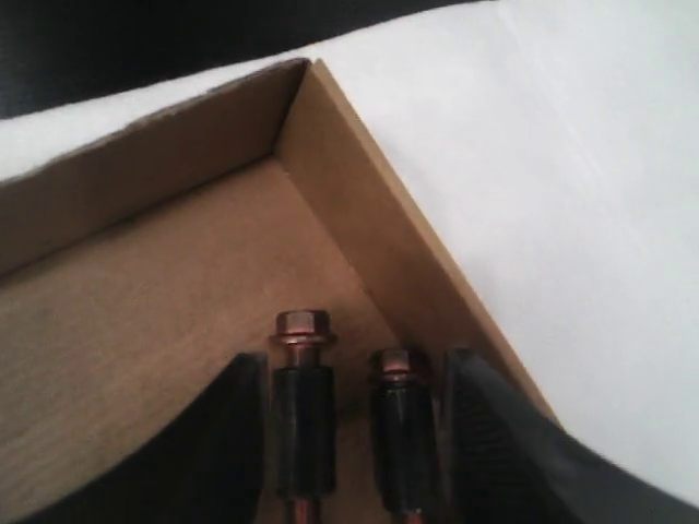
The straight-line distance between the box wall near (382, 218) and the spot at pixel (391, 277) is 0.9 inches.
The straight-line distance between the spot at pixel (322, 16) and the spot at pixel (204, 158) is 3.4 inches.
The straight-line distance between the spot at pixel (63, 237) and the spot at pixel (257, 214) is 2.2 inches.
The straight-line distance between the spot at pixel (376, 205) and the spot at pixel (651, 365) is 5.3 inches.
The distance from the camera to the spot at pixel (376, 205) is 5.9 inches.
